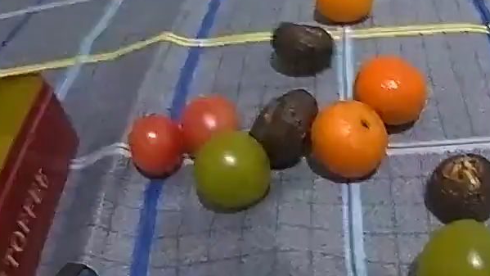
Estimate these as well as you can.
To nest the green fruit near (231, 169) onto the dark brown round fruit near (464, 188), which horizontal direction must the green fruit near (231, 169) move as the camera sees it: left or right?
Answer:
right
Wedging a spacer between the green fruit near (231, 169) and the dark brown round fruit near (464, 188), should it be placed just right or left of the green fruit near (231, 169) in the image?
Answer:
right
